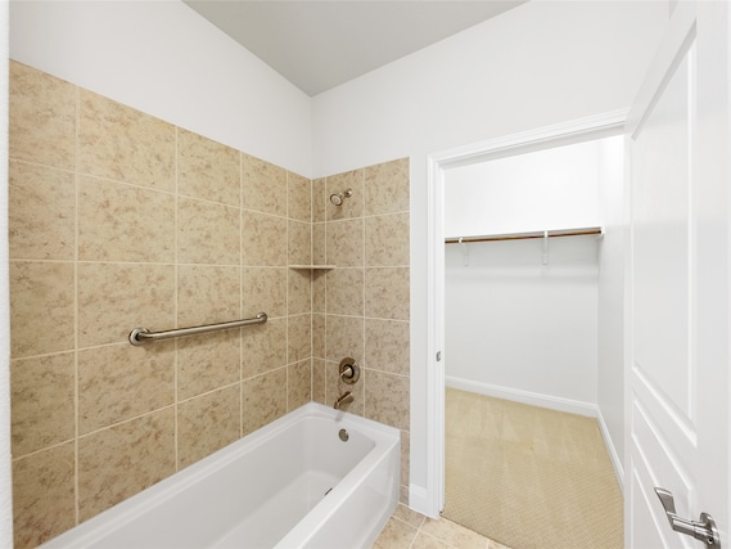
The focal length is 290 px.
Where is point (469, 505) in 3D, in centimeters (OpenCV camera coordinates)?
(58, 127, 157)

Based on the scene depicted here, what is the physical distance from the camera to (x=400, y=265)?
1.61 meters

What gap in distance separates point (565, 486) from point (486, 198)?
2.33 meters

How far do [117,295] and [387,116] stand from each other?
5.13 feet

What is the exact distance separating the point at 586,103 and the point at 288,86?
1619 mm

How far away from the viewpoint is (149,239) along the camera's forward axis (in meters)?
1.21

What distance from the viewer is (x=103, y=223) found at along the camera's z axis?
1.09 meters

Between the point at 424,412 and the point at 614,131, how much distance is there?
153cm

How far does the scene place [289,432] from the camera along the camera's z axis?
1749 mm

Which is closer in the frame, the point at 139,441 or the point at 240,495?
the point at 139,441

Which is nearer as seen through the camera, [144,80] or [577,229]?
[144,80]

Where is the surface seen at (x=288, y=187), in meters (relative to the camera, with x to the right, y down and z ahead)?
(-0.47, -0.54, 1.82)

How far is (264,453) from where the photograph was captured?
159 centimetres

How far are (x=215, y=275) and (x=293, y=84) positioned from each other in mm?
1326

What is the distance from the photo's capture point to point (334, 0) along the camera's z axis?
1292 millimetres

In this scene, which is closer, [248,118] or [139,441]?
[139,441]

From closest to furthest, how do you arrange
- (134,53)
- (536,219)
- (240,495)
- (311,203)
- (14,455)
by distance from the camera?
(14,455)
(134,53)
(240,495)
(311,203)
(536,219)

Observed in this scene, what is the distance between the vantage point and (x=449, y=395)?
116 inches

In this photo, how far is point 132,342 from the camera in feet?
3.79

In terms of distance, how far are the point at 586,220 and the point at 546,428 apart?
5.69 ft

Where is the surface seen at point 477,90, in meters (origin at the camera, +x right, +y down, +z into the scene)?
(0.55, -0.90, 1.41)

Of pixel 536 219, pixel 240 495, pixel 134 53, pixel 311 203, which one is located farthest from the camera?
pixel 536 219

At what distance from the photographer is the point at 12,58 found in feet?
2.99
